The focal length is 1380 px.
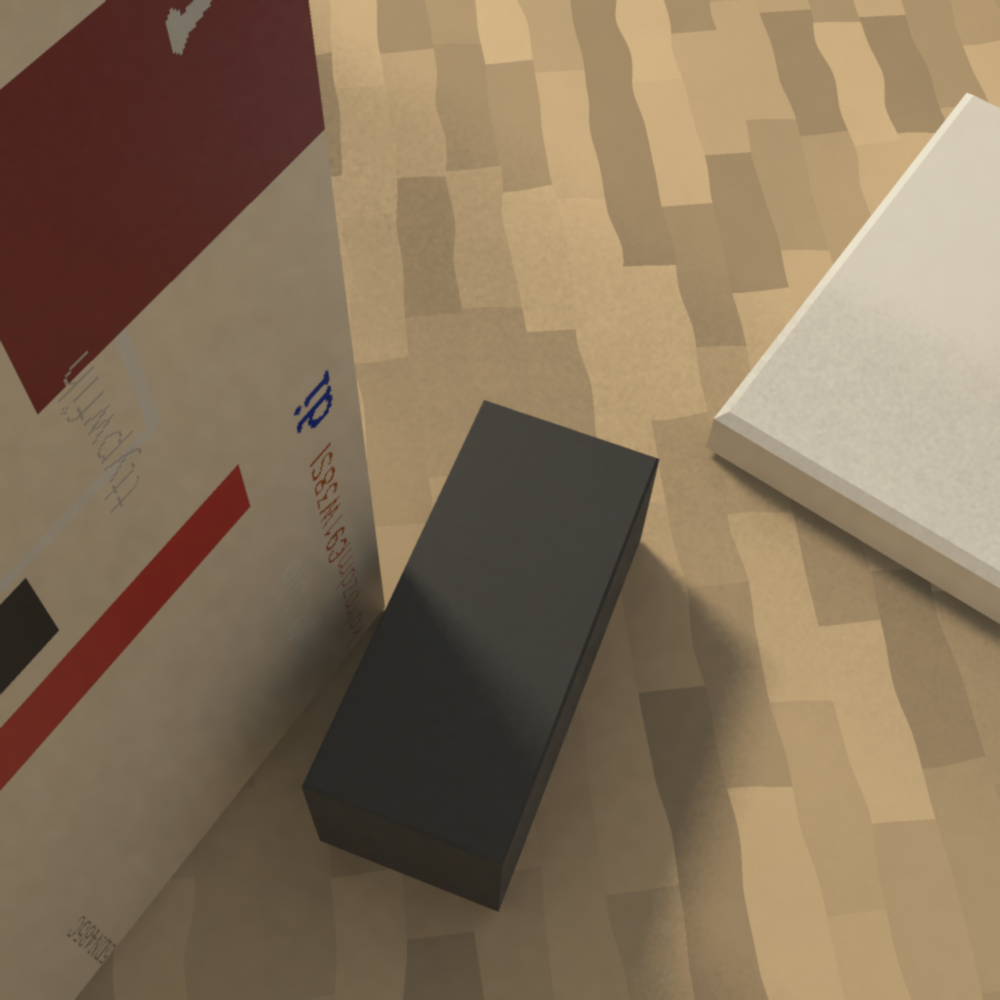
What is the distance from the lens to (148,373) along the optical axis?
5.96 inches

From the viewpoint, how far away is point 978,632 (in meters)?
0.270

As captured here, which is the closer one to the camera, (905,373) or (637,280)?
(905,373)

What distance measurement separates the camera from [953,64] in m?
0.346

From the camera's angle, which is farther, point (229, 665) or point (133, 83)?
point (229, 665)

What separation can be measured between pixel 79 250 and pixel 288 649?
0.116 meters

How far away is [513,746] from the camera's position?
0.732 feet

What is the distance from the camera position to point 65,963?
0.221 metres

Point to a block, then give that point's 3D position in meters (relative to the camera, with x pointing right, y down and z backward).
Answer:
(482,655), at (-0.003, 0.026, -0.231)

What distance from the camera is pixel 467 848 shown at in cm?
21.5

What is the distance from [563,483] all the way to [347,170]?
0.118 meters

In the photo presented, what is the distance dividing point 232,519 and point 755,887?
0.119 metres

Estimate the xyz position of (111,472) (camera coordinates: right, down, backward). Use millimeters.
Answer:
(-44, -3, -155)

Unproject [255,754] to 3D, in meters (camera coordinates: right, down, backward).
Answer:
(-0.044, 0.046, -0.248)

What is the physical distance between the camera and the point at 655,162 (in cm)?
32.8

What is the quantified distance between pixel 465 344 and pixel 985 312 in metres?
0.110

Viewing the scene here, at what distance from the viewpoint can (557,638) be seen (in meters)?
0.233

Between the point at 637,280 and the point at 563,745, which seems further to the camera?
the point at 637,280
